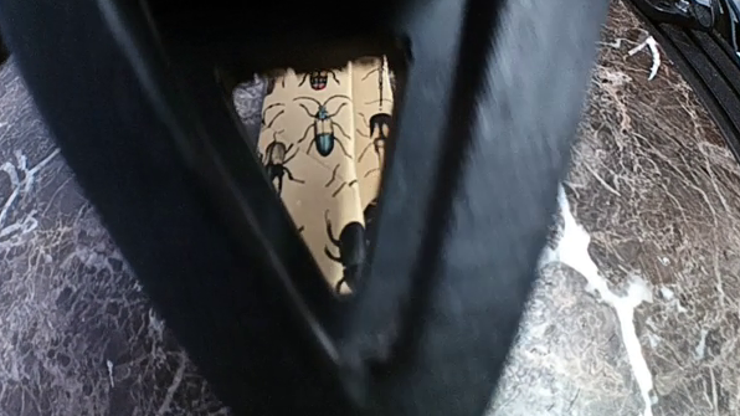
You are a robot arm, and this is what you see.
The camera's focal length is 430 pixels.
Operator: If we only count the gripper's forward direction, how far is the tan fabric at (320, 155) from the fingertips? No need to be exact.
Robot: About 7 centimeters, forward only.
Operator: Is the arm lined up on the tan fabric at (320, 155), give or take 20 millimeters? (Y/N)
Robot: N.
